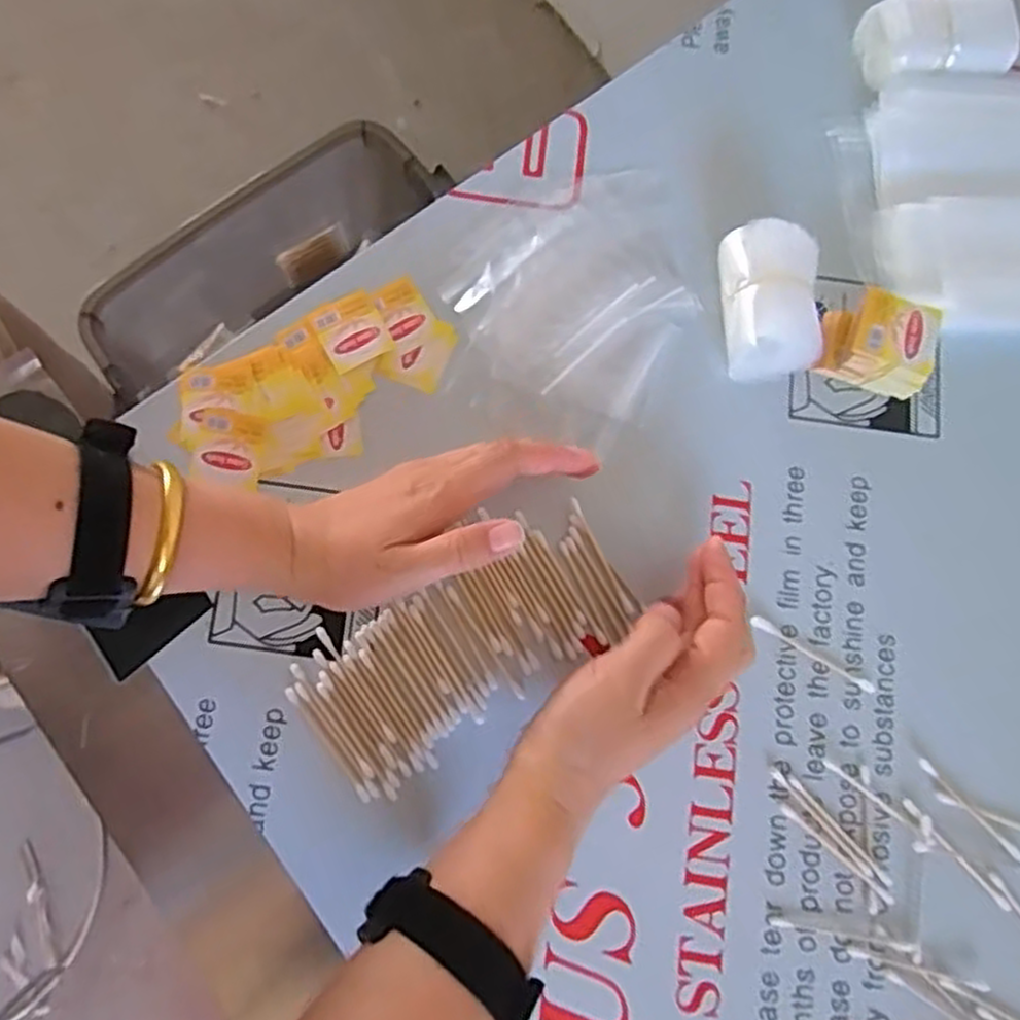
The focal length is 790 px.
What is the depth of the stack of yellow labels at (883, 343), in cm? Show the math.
Opposite edges: (821, 322), (936, 358)
Physical size ≈ 6.9 cm
Size in pixels = √((936 - 821)² + (358 - 322)²) = 121 px
Distance from the camera = focal length × physical size / size in pixels = 790 × 6.9 / 121 = 45.0 cm
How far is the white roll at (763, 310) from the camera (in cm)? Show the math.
Opposite edges: (763, 219), (776, 378)
Physical size ≈ 9.3 cm
Size in pixels = √((776 - 763)² + (378 - 219)²) = 160 px
Distance from the camera = focal length × physical size / size in pixels = 790 × 9.3 / 160 = 45.9 cm
